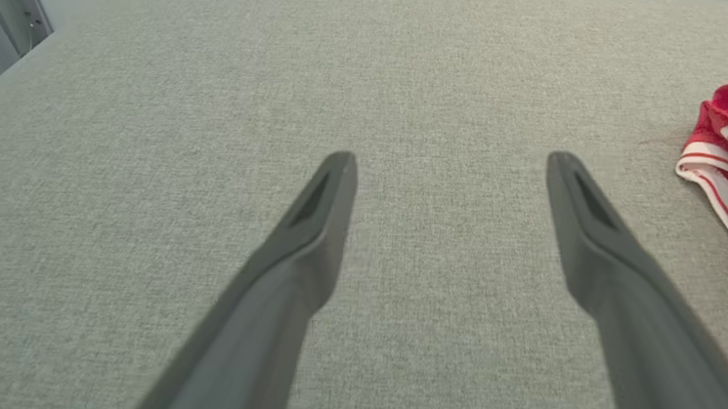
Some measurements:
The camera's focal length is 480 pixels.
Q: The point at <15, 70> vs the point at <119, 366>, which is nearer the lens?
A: The point at <119, 366>.
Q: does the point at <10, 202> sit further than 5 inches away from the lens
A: Yes.
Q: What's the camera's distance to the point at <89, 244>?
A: 9.0 inches.
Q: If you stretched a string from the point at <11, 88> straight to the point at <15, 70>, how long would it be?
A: 1.5 inches.
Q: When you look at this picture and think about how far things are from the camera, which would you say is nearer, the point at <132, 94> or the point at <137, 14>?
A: The point at <132, 94>.
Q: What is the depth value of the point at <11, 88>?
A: 12.9 inches.
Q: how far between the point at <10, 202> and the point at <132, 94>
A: 3.5 inches.
